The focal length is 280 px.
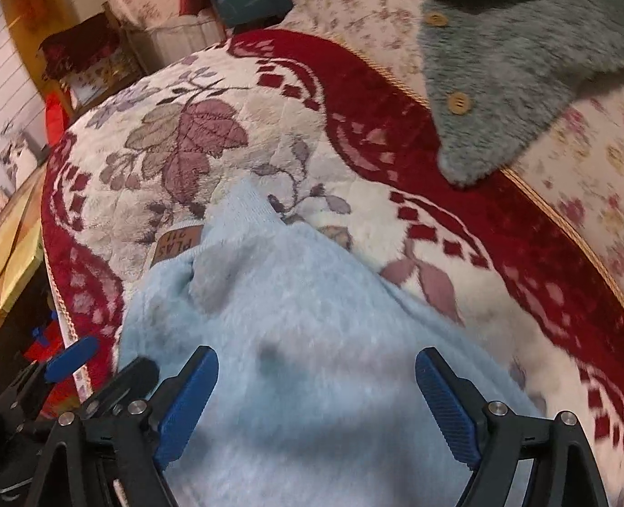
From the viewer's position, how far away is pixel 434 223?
258 mm

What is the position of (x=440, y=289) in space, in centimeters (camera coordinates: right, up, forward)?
(10.3, -2.8, 20.6)

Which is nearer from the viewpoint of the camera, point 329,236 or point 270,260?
point 270,260

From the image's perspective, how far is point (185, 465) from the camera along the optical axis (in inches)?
4.04

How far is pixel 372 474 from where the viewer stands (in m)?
0.10

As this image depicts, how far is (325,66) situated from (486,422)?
0.40m

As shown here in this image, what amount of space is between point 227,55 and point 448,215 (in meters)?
0.41

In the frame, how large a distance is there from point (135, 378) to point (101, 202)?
0.754 ft

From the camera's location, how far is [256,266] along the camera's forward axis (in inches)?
6.53

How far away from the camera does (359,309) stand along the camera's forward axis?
0.14 m

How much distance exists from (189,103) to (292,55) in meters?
0.16

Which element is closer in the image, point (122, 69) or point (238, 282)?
point (238, 282)

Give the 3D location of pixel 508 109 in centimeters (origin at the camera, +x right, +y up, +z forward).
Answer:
(18.9, 14.5, 19.4)

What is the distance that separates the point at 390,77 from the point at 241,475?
0.42m

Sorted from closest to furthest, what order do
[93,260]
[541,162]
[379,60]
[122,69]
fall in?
[541,162] → [93,260] → [379,60] → [122,69]

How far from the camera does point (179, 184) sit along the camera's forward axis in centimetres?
26.8

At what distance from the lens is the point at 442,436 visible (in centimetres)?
10.6

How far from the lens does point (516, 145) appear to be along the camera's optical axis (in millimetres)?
205

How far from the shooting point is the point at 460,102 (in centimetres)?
23.8

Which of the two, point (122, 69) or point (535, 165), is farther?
point (122, 69)

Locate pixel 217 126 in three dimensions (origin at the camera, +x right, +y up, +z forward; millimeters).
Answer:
(-107, 145, 281)

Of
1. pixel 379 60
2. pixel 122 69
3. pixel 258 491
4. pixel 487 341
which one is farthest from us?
pixel 122 69

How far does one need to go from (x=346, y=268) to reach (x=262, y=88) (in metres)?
0.27
